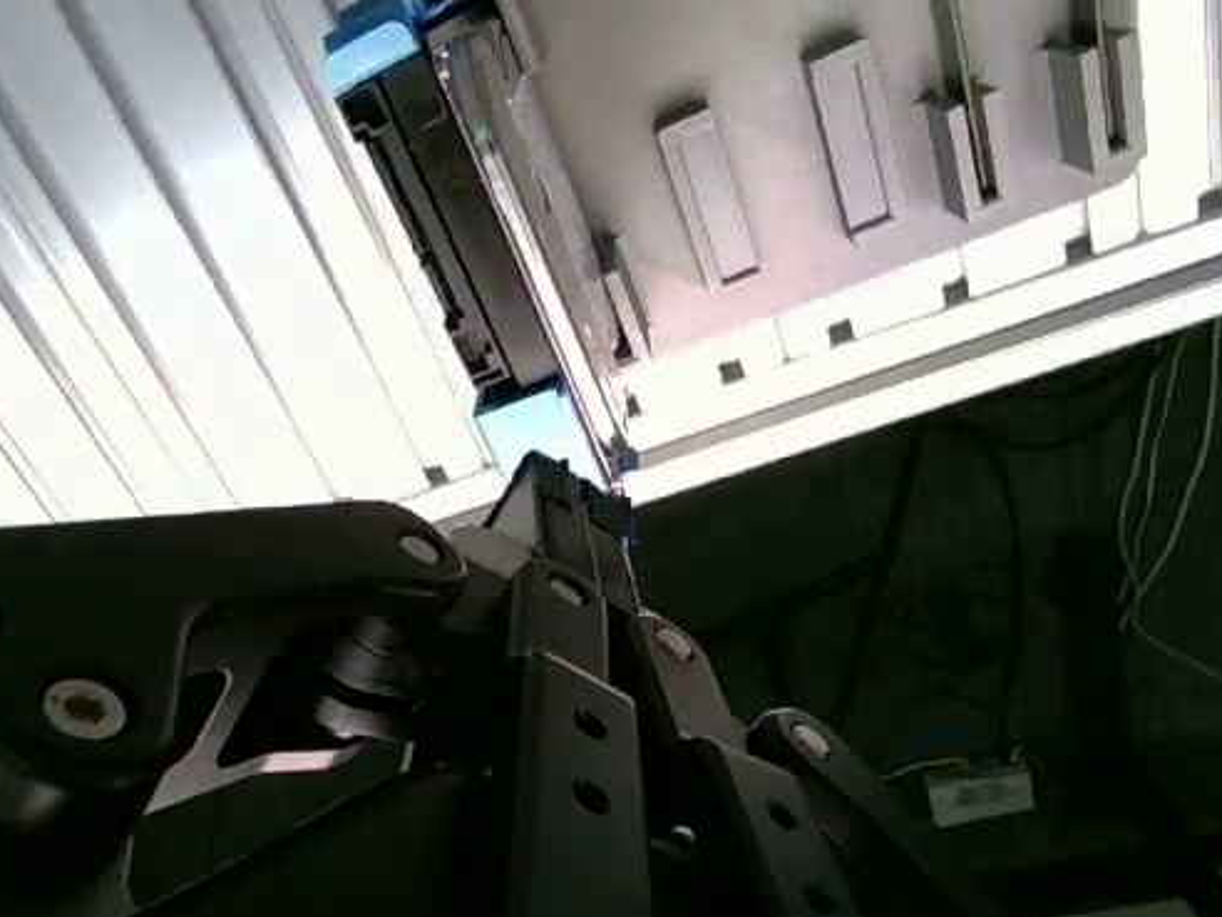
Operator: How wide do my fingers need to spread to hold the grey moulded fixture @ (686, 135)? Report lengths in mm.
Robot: approximately 19 mm
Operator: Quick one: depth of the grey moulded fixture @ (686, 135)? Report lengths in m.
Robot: approximately 0.300 m
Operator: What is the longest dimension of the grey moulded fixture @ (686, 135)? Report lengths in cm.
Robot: approximately 5.7 cm
